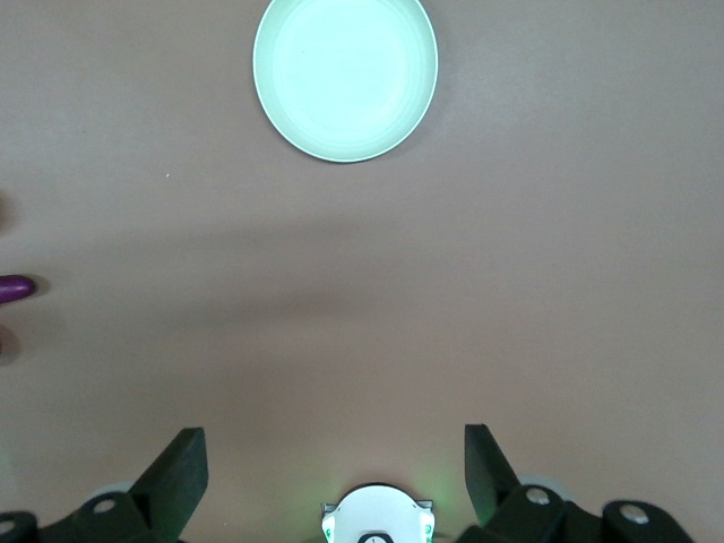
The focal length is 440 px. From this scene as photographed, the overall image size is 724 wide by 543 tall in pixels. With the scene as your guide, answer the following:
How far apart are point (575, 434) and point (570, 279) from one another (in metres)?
0.256

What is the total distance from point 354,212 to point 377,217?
0.032 metres

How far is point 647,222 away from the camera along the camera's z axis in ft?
1.931

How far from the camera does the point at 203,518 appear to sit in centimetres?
74.1

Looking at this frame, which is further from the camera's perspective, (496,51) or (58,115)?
(58,115)

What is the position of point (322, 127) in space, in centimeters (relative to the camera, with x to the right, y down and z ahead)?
(-5.4, -18.8, 56.4)

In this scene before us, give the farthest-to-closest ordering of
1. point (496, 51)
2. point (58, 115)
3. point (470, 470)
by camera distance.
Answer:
point (58, 115) > point (496, 51) > point (470, 470)

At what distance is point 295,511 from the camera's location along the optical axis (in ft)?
2.400

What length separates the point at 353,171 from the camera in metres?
0.581

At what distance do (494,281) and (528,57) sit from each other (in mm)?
291

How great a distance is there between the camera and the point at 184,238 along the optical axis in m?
0.612

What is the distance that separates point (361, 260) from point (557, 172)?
28.6cm

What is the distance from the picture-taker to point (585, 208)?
1.923 ft

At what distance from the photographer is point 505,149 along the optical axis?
0.569 metres

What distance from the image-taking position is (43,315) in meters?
0.649

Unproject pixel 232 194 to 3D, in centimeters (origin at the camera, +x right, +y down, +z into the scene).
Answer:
(-18.0, -10.8, 59.4)

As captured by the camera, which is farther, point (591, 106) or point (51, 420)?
point (51, 420)

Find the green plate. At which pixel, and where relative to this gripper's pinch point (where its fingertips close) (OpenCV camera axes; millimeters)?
(345, 77), offset (-13, -306, 385)
